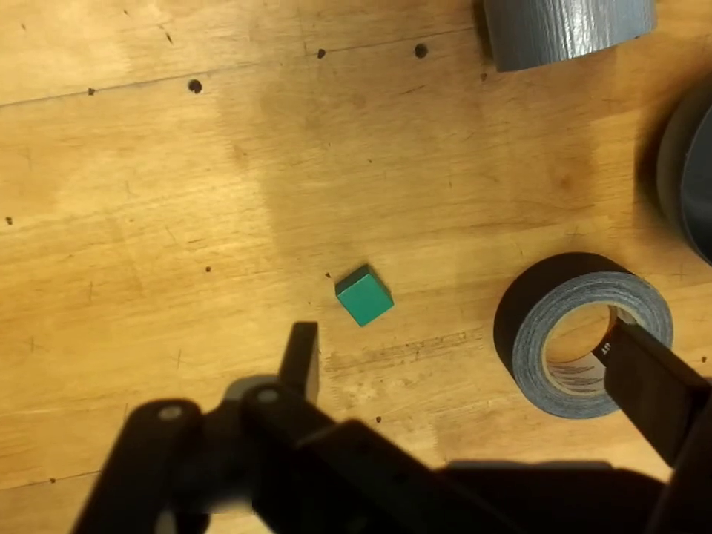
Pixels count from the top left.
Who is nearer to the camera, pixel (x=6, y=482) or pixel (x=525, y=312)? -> pixel (x=525, y=312)
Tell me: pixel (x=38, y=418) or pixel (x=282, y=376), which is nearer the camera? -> pixel (x=282, y=376)
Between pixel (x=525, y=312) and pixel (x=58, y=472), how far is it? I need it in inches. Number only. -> 16
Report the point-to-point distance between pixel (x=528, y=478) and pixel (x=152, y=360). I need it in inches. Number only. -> 16
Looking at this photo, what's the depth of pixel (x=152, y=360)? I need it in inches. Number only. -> 18
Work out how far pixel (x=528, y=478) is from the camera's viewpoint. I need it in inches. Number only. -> 4
